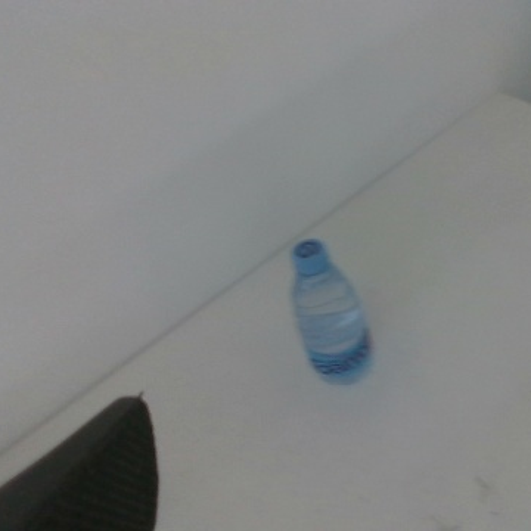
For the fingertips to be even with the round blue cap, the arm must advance 41 centimeters.
